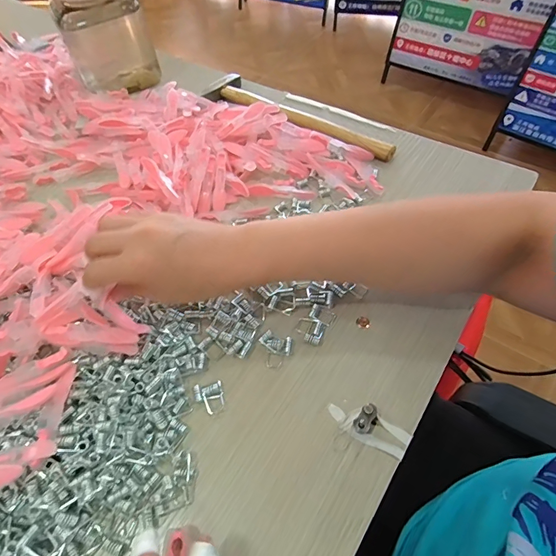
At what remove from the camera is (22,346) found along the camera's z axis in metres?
0.320

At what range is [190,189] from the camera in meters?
0.422

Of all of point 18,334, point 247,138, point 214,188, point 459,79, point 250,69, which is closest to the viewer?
point 18,334

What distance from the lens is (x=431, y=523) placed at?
331mm

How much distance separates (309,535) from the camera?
262 millimetres

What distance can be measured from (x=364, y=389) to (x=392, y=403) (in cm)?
2.3

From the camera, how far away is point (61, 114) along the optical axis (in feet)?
1.745

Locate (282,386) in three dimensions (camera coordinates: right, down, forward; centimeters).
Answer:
(0.4, 8.8, 31.6)

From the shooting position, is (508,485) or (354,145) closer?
(508,485)

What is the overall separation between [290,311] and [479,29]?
1.710 meters

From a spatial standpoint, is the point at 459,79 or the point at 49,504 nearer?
the point at 49,504

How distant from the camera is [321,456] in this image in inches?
11.28

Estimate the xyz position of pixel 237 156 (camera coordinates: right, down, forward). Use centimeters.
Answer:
(-4.7, -14.2, 45.3)

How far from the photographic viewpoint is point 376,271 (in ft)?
0.997

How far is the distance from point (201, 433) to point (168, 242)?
0.148 metres

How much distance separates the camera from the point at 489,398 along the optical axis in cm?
41.3

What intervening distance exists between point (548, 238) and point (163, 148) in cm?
37.9

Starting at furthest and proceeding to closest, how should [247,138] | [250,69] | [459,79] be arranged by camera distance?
[250,69] → [459,79] → [247,138]

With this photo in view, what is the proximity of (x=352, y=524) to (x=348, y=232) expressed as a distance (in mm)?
203

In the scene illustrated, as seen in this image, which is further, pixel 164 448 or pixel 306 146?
pixel 306 146

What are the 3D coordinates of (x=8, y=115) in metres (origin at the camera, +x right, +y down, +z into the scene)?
(-0.359, -0.217, 0.520)

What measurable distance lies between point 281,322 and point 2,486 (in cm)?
22.7

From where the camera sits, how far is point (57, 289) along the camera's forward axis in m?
0.349
